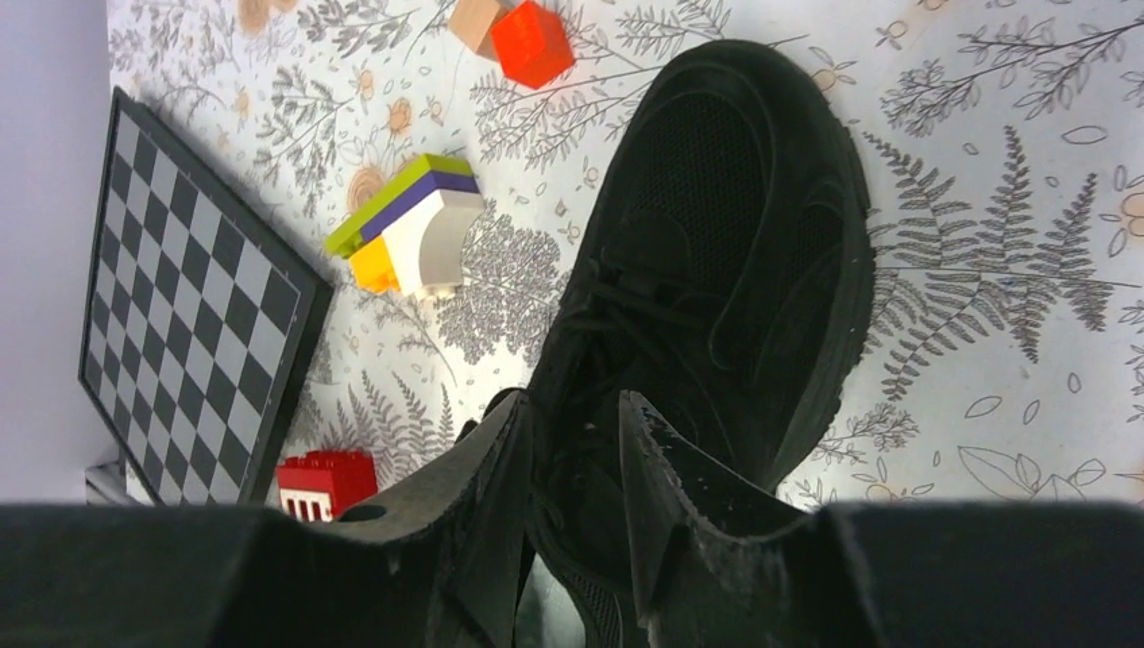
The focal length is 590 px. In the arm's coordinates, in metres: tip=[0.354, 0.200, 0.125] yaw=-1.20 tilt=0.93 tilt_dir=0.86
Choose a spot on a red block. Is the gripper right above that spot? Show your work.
Red block: pixel (327, 479)
Going straight down, the gripper lands at: (647, 378)
Gap right in the picture ≈ -0.243 m
Gap up in the picture ≈ -0.092 m
Picture right, in the arm's axes = (cos(yaw), sin(yaw)) = (cos(-1.20), sin(-1.20)) = (0.362, -0.932)
Picture up, in the arm's axes = (-sin(yaw), cos(yaw)) = (0.932, 0.362)
Move = gap right × picture right + gap up × picture up = -0.243 × (0.362, -0.932) + (-0.092) × (0.932, 0.362) = (-0.174, 0.193) m
Target = tip + move = (0.354, 0.200) + (-0.174, 0.193) = (0.180, 0.393) m
Distance to move = √((-0.174)² + 0.193²) = 0.260 m
Lined up (within 0.02 m)? 0.260 ≥ 0.02, so no
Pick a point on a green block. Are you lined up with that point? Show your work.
Green block: pixel (343, 242)
Going straight down, the gripper lands at: (647, 378)
Gap right in the picture ≈ -0.211 m
Gap up in the picture ≈ 0.052 m
Picture right, in the arm's axes = (cos(yaw), sin(yaw)) = (cos(-1.20), sin(-1.20)) = (0.362, -0.932)
Picture up, in the arm's axes = (-sin(yaw), cos(yaw)) = (0.932, 0.362)
Move = gap right × picture right + gap up × picture up = -0.211 × (0.362, -0.932) + 0.052 × (0.932, 0.362) = (-0.028, 0.215) m
Target = tip + move = (0.354, 0.200) + (-0.028, 0.215) = (0.326, 0.415) m
Distance to move = √((-0.028)² + 0.215²) = 0.217 m
Lined up (within 0.02 m)? 0.217 ≥ 0.02, so no
